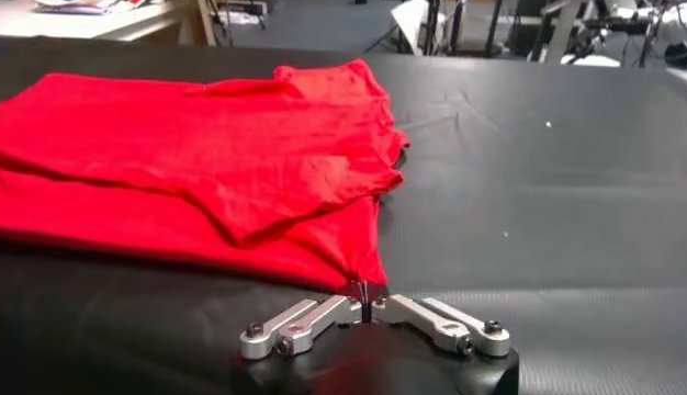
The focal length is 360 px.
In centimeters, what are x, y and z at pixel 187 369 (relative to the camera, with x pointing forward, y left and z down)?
(19.9, 8.7, 9.6)

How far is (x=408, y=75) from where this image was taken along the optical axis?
0.560m

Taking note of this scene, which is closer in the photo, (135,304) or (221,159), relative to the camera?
(135,304)

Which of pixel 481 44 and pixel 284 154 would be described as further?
pixel 481 44

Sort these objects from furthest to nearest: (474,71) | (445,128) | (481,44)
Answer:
(481,44) > (474,71) > (445,128)

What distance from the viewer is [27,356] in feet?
0.675

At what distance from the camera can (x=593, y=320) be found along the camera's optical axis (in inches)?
8.67

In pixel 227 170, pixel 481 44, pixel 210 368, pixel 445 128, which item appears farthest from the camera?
pixel 481 44

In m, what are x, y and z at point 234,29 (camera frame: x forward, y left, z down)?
(4.111, 1.239, -1.907)

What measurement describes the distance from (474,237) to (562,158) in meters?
0.168

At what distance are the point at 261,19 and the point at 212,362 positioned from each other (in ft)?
15.799

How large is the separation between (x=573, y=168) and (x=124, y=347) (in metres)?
0.403

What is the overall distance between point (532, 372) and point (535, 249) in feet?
0.333

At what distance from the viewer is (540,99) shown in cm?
48.6

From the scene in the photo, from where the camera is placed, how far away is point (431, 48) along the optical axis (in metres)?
2.250

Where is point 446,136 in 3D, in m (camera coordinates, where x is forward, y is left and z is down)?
(0.405, -0.115, -0.068)

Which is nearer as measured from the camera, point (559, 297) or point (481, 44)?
point (559, 297)

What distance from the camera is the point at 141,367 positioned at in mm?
200

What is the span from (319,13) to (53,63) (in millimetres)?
4751

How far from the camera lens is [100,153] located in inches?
13.89

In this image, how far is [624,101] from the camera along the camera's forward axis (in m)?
0.481

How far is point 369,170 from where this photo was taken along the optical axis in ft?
1.044

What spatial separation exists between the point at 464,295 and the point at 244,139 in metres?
0.260
